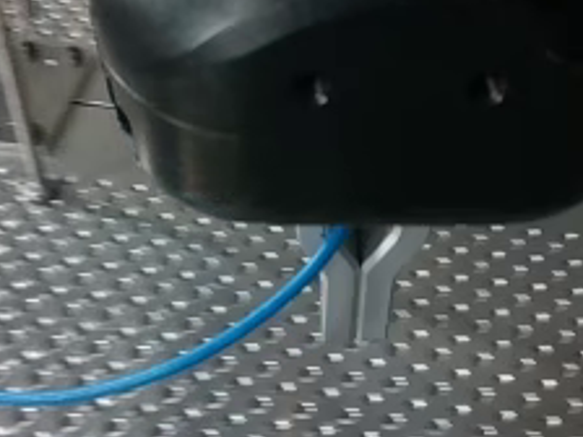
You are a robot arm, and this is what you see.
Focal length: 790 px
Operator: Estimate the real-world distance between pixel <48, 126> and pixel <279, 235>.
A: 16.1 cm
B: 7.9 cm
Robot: A
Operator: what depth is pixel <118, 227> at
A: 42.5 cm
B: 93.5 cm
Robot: A
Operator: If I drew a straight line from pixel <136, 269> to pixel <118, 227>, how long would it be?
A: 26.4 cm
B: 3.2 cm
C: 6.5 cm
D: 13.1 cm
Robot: B
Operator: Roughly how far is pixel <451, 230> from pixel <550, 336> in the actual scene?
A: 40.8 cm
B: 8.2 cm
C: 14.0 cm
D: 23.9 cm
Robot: B
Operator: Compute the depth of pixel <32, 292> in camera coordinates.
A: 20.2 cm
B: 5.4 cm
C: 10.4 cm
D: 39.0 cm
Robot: D
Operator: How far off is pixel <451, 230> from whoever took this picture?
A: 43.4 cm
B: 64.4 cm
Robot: A
